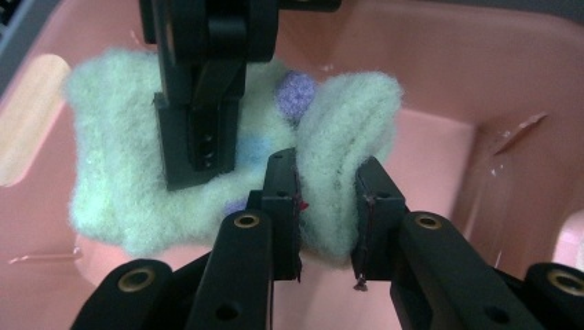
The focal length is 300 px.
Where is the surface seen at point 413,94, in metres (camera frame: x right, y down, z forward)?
(0.064, -0.037, 0.157)

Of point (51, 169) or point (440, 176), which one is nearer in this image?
point (440, 176)

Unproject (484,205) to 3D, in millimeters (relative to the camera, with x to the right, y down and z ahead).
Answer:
(94, 20, 146)

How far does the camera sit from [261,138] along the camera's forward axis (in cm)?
9.9

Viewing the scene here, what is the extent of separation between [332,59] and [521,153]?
101mm

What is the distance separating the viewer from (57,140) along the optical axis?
0.620ft

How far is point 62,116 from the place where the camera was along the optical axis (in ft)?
0.618

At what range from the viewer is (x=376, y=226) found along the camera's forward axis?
76mm

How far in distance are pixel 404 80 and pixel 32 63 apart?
205 millimetres

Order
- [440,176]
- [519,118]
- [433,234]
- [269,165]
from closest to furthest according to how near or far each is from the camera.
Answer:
[433,234], [269,165], [519,118], [440,176]

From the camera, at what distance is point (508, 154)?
0.482ft

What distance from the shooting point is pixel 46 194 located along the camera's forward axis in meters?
0.191

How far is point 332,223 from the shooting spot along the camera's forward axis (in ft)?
0.277

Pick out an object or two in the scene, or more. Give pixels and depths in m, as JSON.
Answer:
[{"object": "pale green fuzzy cloth", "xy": [124, 179], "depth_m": 0.082}]

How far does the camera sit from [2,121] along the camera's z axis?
165 mm

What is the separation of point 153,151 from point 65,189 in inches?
6.02

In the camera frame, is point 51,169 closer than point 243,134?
No
